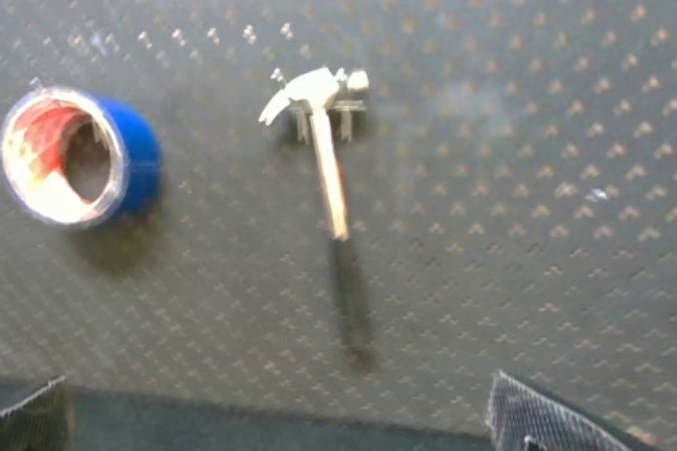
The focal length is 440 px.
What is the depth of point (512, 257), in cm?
29.3
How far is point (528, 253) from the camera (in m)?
0.290
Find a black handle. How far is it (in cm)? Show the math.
Pixel: (351, 295)
Opposite edges: (343, 240), (361, 364)
Size in the image = √((361 − 343)² + (364 − 240)²) = 125 px
Physical size ≈ 9.6 cm
Depth = focal length × physical size / size in the image = 440 × 9.6 / 125 = 33.8 cm
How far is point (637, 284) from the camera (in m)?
0.280
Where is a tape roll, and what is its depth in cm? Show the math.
Pixel: (58, 113)
Opposite edges: (79, 90), (79, 228)
Size in the image = 228 − 90 = 138 px
Physical size ≈ 8.8 cm
Depth = focal length × physical size / size in the image = 440 × 8.8 / 138 = 28.1 cm
